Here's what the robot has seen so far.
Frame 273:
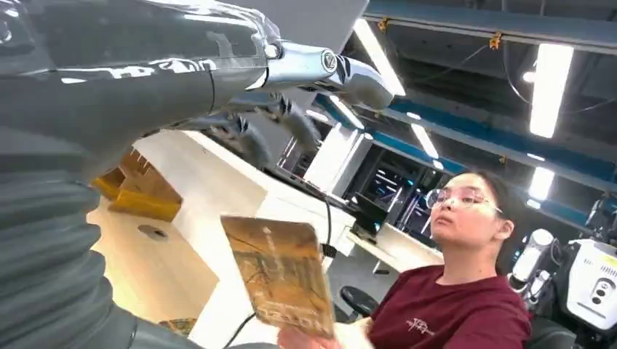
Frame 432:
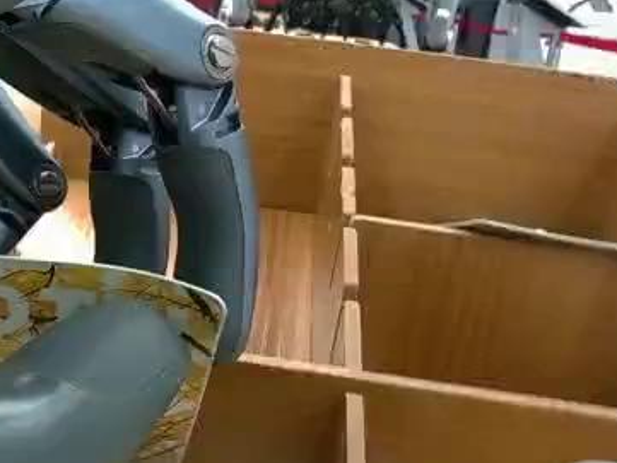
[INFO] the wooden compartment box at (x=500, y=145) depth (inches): 10.2
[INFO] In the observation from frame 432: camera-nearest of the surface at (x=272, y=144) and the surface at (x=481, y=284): surface at (x=481, y=284)
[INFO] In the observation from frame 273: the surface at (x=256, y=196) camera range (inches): 23.5
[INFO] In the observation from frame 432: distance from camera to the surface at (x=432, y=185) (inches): 10.4
